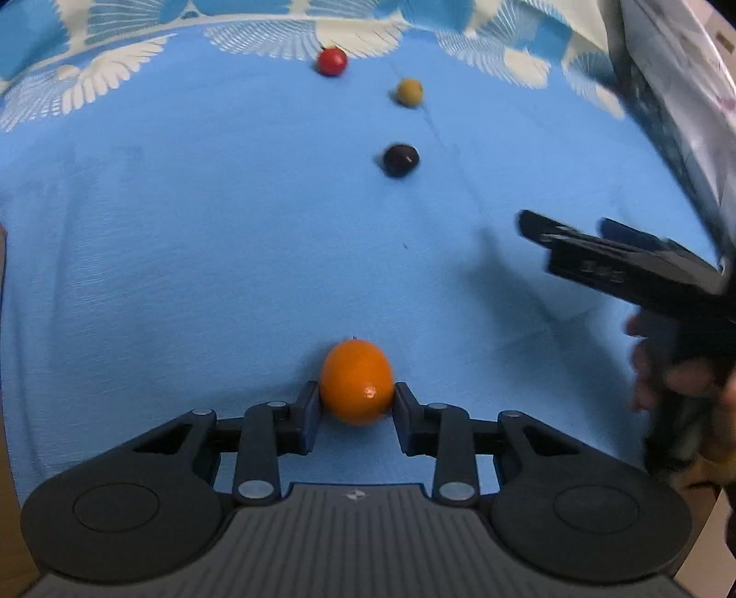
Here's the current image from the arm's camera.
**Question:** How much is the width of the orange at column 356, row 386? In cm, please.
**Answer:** 3.2

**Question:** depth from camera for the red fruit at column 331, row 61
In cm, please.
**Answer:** 26.4

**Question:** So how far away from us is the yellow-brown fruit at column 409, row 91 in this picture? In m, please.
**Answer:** 0.266

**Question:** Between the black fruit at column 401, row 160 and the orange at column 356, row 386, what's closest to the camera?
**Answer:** orange

